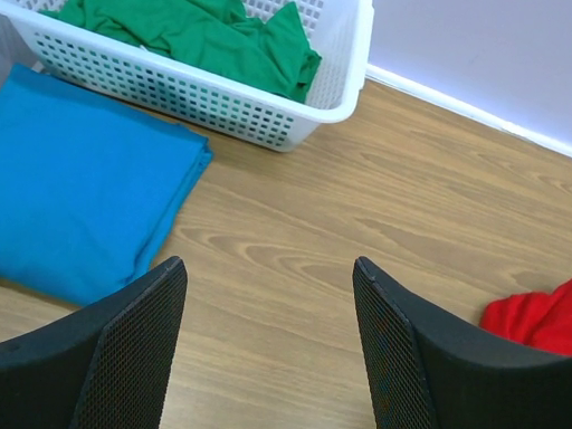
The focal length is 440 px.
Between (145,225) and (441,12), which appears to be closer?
(145,225)

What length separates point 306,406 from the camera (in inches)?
14.12

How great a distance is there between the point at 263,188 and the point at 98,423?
0.383 metres

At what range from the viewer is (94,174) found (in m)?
0.386

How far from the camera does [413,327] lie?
86 mm

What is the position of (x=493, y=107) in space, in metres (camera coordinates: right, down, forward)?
(0.300, -0.154, 0.629)

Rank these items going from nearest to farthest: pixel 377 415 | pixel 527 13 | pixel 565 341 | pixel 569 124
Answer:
pixel 377 415 < pixel 565 341 < pixel 527 13 < pixel 569 124

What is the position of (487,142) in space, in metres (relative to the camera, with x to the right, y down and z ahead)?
(0.276, -0.099, 0.596)

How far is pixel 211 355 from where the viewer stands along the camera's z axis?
0.359 meters

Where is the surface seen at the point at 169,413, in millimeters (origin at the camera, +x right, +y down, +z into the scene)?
(-88, 151, 329)

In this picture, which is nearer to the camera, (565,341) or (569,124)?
(565,341)

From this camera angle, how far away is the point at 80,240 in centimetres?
34.6

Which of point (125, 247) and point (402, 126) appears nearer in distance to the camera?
point (125, 247)

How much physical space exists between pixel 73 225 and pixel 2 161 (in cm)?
9.2

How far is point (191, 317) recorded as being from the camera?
371 millimetres

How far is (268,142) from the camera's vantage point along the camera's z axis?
0.466 m

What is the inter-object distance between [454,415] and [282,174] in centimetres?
42.0

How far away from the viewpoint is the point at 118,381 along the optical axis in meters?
0.091

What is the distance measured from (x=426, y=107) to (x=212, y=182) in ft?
1.079

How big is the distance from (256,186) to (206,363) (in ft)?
0.609

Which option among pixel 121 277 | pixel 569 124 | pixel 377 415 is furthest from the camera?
pixel 569 124

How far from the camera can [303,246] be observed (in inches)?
17.13

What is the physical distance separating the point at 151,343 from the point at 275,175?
368 millimetres
